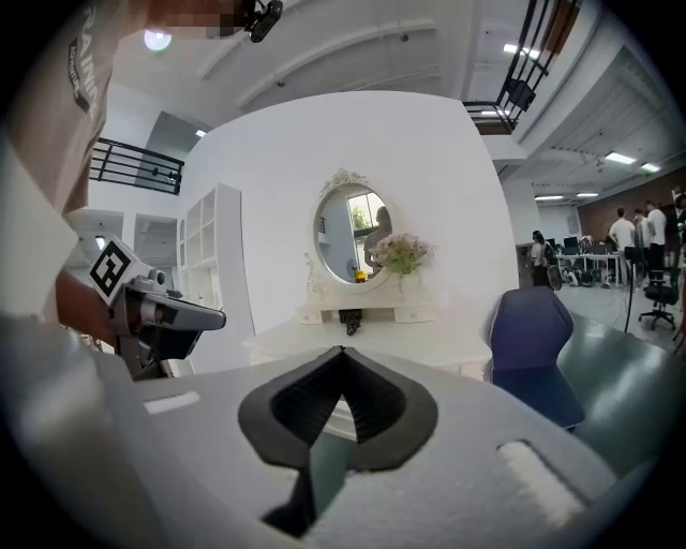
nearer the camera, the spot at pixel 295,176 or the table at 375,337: the table at 375,337
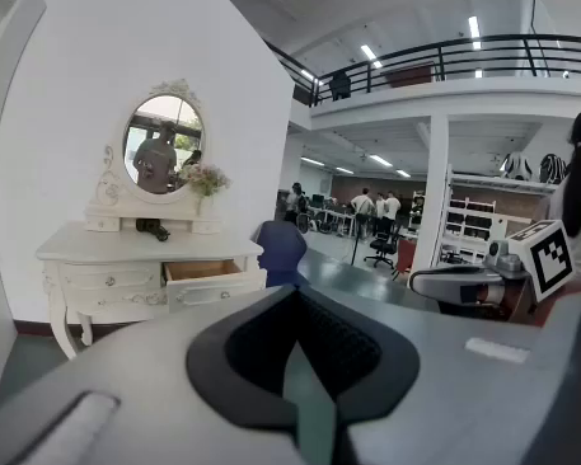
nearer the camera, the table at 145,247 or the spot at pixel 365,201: the table at 145,247
